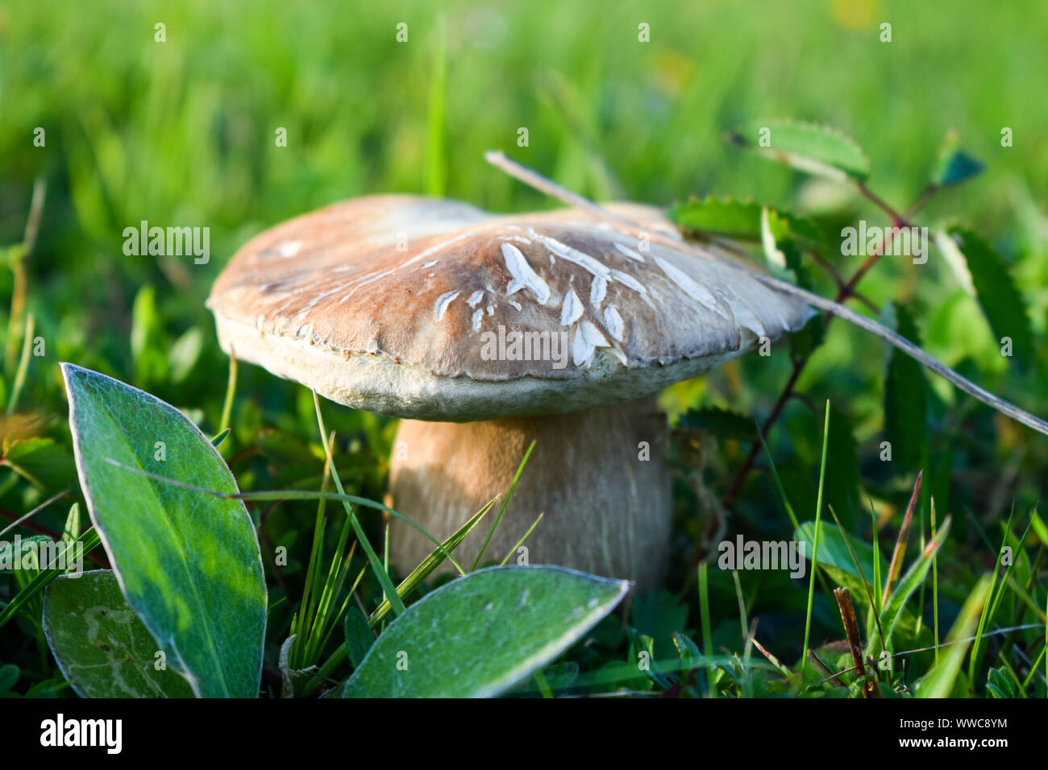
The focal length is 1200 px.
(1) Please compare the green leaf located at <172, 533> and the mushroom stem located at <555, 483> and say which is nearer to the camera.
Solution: The green leaf.
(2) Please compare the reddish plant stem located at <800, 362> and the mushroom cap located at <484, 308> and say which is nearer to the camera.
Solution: The mushroom cap.
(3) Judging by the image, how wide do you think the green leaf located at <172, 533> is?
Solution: 2.4 centimeters.
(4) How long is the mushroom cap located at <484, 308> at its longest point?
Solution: 10.9 centimeters.
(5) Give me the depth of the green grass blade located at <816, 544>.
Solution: 21.5 centimeters.
